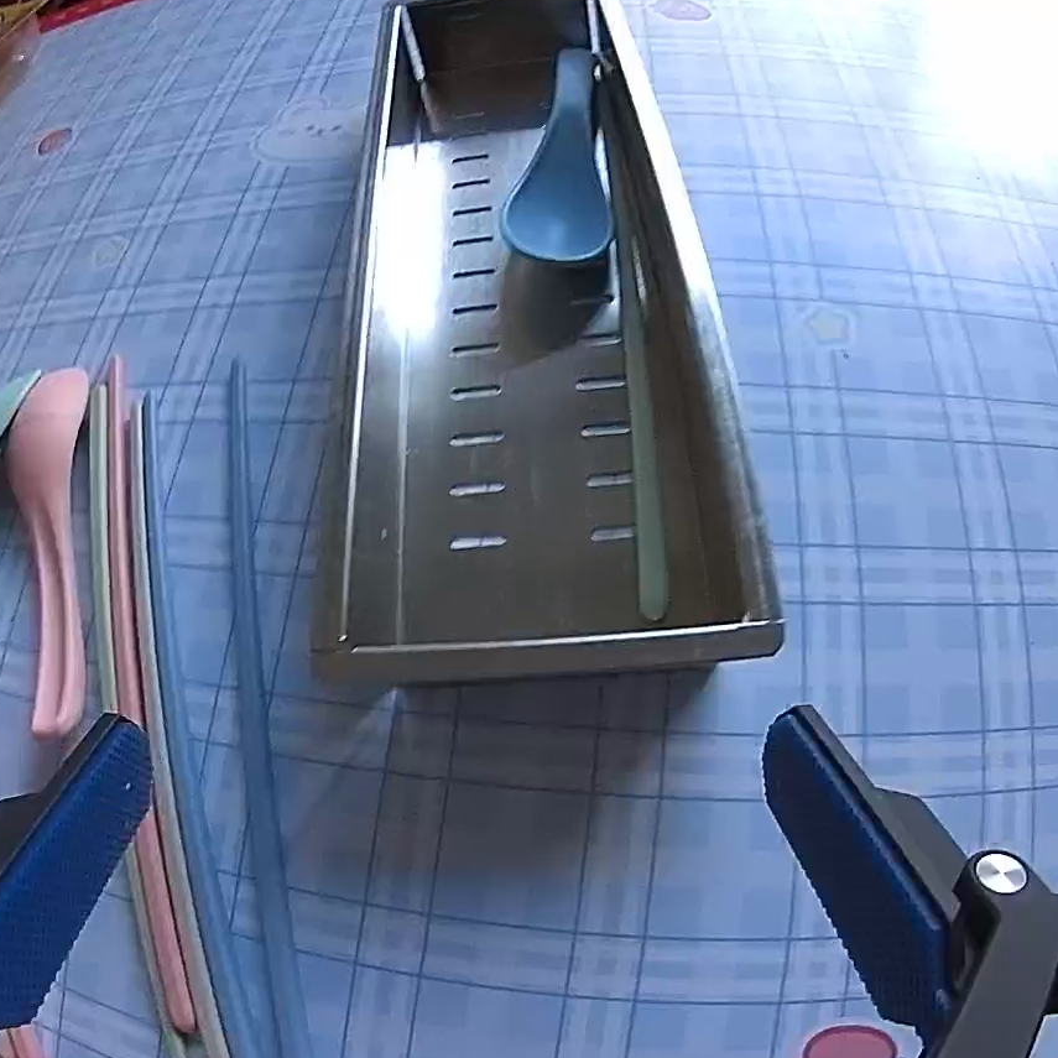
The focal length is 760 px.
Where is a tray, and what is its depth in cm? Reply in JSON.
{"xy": [718, 369], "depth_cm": 17.0}
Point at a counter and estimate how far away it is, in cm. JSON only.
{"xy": [1015, 418], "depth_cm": 18.7}
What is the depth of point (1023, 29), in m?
0.27
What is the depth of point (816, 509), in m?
0.19
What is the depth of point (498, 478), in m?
0.21
